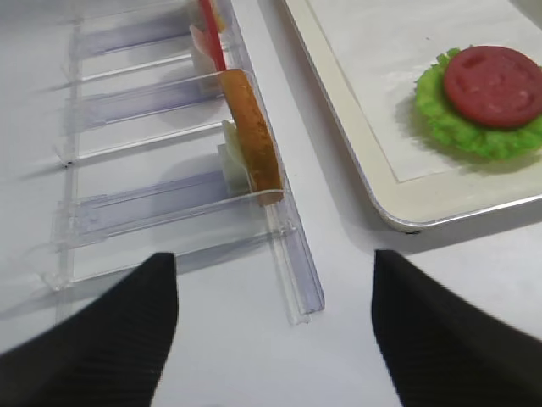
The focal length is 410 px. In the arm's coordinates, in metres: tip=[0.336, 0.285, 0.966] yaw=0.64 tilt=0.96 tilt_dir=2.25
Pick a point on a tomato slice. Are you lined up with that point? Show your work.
Tomato slice: pixel (492, 82)
Where the gripper would land if it went straight down: (287, 377)
Gap right in the picture ≈ 0.173 m
Gap up in the picture ≈ 0.212 m
Picture right, in the arm's axes = (cos(yaw), sin(yaw)) = (cos(0.64), sin(0.64)) = (0.802, 0.597)
Picture up, in the arm's axes = (-sin(yaw), cos(yaw)) = (-0.597, 0.802)
Move = gap right · picture right + gap up · picture up = 0.173 · (0.802, 0.597) + 0.212 · (-0.597, 0.802) = (0.012, 0.273) m
New position = tip + move = (0.336, 0.285) + (0.012, 0.273) = (0.348, 0.558) m
Length of the move = √(0.012² + 0.273²) = 0.273 m
Lined up (within 0.02 m)? 0.273 ≥ 0.02, so no
